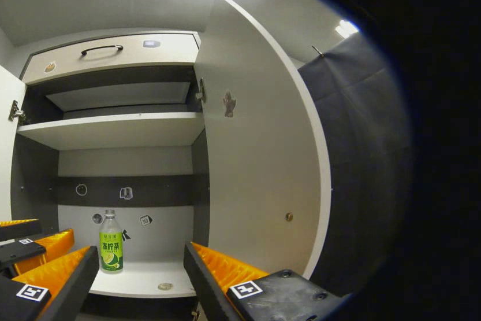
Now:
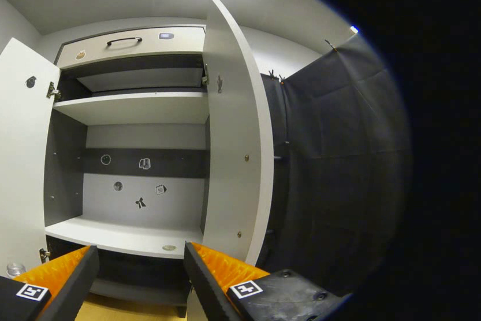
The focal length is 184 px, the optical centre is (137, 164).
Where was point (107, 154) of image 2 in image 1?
[82, 184]
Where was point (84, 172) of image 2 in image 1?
[57, 204]
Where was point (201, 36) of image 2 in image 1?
[192, 44]
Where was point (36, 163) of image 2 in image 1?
[1, 201]
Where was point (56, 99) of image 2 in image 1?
[21, 122]
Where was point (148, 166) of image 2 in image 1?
[130, 196]
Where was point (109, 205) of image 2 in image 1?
[89, 239]
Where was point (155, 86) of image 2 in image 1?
[134, 103]
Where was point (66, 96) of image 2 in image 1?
[33, 118]
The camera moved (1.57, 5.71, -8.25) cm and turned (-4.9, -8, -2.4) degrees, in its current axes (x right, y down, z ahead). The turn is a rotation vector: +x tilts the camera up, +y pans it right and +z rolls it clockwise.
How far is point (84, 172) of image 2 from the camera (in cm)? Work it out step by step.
Same point in image 1: (57, 204)
Lens distortion: too large to triangulate
Depth by eye: about 74.2 cm
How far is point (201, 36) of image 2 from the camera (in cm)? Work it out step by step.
Same point in image 1: (192, 44)
Lens distortion: too large to triangulate
Depth by eye: about 40.7 cm
